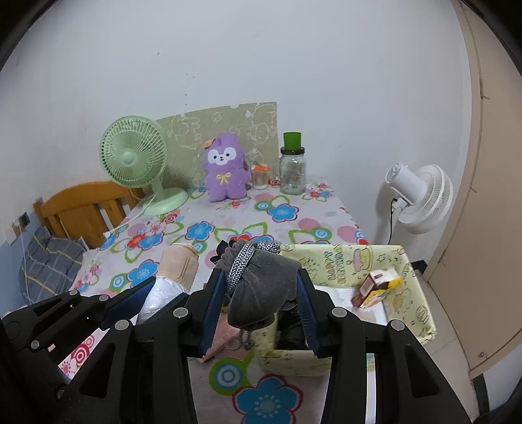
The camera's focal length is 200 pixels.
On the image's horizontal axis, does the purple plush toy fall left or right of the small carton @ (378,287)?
Left
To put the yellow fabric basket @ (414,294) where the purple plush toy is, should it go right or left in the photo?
Left
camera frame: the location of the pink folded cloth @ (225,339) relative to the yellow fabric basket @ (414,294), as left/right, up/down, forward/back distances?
0.237 m left, then 0.078 m down, then 0.067 m forward
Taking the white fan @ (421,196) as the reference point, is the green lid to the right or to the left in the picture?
Left
